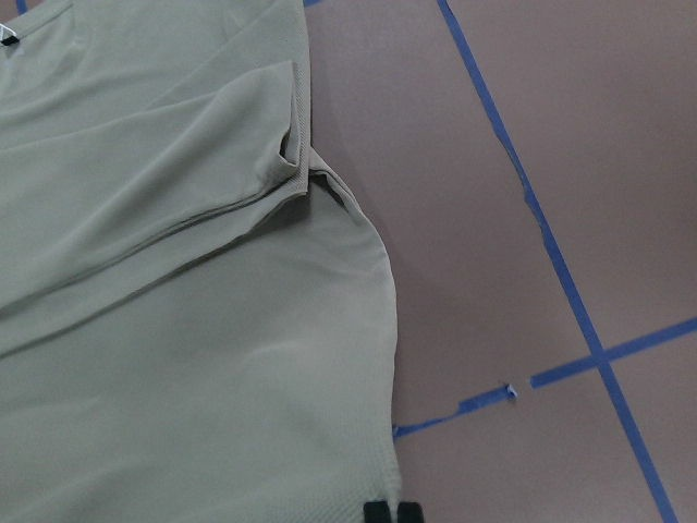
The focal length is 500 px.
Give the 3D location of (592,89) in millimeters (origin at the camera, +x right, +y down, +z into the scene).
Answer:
(216, -151, 446)

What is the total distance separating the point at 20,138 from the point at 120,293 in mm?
191

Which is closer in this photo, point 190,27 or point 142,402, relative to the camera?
point 142,402

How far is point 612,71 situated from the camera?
448mm

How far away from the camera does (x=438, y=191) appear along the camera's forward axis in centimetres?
44.0

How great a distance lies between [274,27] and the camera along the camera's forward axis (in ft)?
1.592

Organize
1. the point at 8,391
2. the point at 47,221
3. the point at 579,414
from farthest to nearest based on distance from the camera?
the point at 47,221
the point at 8,391
the point at 579,414

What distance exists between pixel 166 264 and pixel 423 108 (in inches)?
10.59

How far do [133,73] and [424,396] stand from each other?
1.324ft

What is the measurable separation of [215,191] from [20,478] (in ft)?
0.932

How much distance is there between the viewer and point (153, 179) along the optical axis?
461 millimetres

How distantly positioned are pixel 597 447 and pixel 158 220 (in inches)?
16.17

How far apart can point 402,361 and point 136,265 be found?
248 millimetres

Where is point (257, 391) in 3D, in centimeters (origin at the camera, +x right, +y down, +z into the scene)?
(-7.0, 10.0, 38.1)

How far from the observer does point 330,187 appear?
0.449 m

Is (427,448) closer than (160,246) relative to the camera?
Yes

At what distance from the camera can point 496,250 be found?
426mm

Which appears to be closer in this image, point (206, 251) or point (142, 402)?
point (142, 402)

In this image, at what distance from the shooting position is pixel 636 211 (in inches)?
16.60

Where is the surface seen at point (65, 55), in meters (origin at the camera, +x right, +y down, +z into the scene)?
(-0.282, -0.203, 0.498)

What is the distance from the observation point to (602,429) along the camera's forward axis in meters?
0.390

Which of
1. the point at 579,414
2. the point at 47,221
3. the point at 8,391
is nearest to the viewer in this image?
the point at 579,414

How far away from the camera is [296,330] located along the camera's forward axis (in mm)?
417
